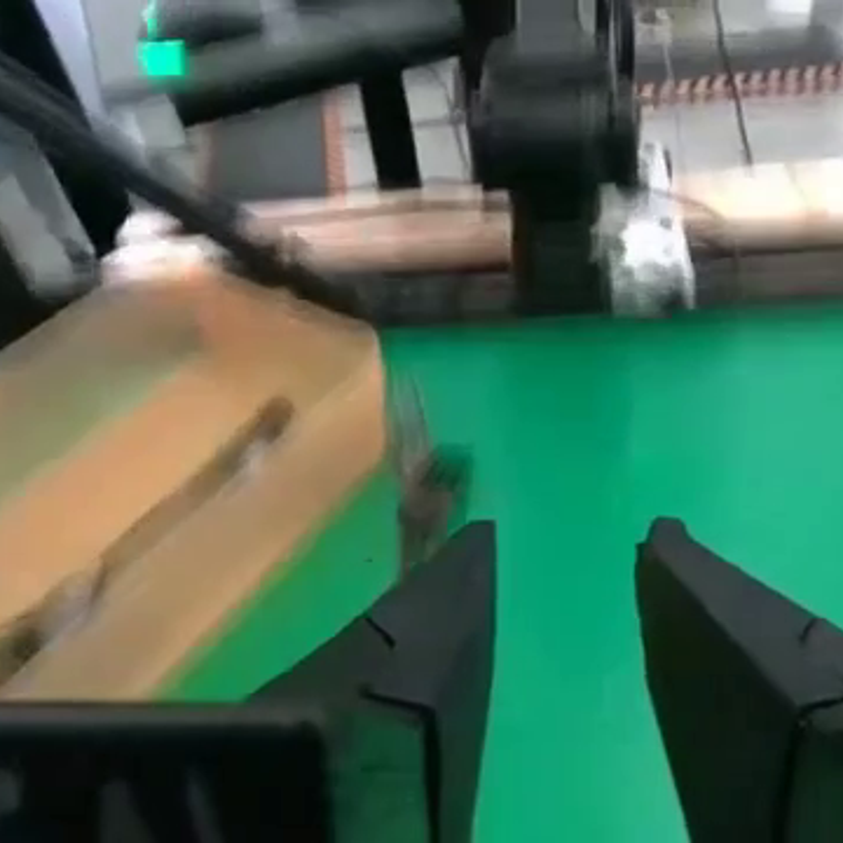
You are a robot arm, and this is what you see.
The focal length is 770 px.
### How far off are the gripper fingertips from the yellow tray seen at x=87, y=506?
A: 24.8 cm B: 37.8 cm
B: 37.8 cm

